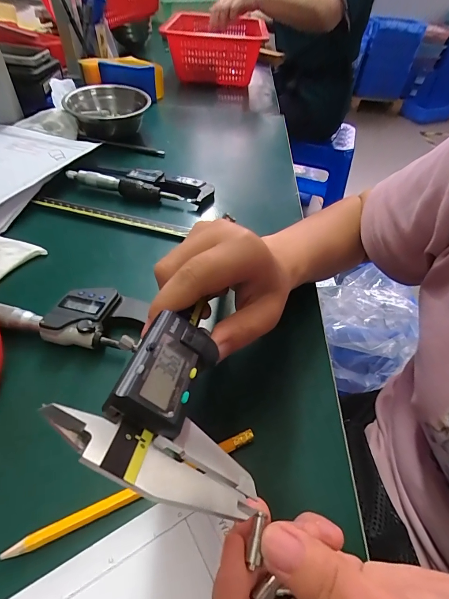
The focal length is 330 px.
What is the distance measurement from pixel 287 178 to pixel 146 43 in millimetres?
511

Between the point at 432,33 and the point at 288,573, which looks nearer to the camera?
the point at 288,573

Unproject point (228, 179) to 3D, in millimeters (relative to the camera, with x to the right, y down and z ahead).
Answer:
(9, -291, 793)

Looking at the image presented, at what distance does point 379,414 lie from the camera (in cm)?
33.2

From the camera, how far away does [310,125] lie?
3.474 ft

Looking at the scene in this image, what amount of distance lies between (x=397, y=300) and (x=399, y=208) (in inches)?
15.78

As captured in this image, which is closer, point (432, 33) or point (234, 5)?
point (234, 5)

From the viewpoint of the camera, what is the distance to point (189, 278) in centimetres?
17.1

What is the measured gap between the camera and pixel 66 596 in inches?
6.59

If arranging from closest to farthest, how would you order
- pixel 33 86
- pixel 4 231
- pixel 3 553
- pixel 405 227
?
pixel 3 553, pixel 405 227, pixel 4 231, pixel 33 86

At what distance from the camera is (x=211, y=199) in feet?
1.37

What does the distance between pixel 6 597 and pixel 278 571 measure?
14.5cm

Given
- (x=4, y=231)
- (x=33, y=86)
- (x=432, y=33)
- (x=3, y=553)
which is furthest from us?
(x=432, y=33)

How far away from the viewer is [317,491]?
212 millimetres

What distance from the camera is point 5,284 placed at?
309 millimetres

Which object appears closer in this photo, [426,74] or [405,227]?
[405,227]

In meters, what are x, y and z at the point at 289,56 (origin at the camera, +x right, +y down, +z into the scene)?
(0.178, -0.663, 0.892)

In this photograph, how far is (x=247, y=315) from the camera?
190 mm

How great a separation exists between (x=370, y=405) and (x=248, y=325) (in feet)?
0.89

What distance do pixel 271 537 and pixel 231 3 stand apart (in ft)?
3.04

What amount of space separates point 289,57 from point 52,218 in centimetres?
86.3

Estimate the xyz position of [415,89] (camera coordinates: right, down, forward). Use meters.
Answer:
(1.297, -1.429, 2.221)

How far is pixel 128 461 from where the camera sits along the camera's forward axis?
4.30 inches
